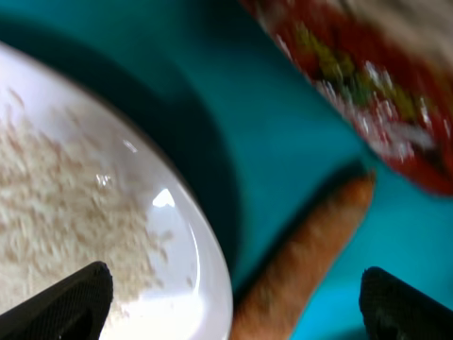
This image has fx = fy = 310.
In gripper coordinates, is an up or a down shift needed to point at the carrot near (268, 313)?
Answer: Down.
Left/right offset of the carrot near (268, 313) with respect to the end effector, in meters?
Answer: Right by 0.013 meters.
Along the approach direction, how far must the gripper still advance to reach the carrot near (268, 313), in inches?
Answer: 0.3 inches.
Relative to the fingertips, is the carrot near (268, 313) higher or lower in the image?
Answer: Lower.
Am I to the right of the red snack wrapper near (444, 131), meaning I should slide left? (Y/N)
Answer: N.
